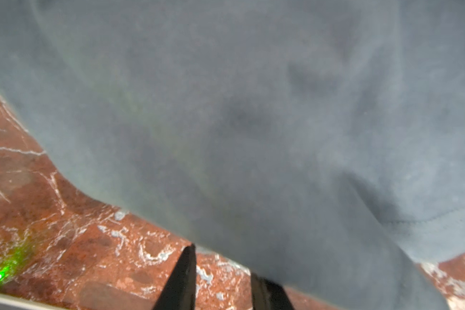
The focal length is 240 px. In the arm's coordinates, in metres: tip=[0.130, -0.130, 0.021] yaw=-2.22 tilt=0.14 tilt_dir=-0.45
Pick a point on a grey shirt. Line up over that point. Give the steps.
Grey shirt: at (288, 79)
Going straight down, the gripper lands at: (220, 242)
Gap right in the picture ≈ 0.024 m
Gap up in the picture ≈ 0.065 m
Picture right, in the arm's axes = (cos(yaw), sin(yaw)) = (cos(-2.22), sin(-2.22)) = (-0.605, -0.797)
Picture up, in the arm's axes = (-sin(yaw), cos(yaw)) = (0.797, -0.605)
Move = gap right * picture right + gap up * picture up = 0.024 * (-0.605, -0.797) + 0.065 * (0.797, -0.605) = (0.037, -0.058) m
Target = tip + move = (0.130, -0.130) + (0.037, -0.058) = (0.167, -0.188) m
Length of the move = sqrt(0.037^2 + (-0.058)^2) = 0.069 m
Lined up before moving (within 0.02 m)? 0.069 >= 0.02, so no
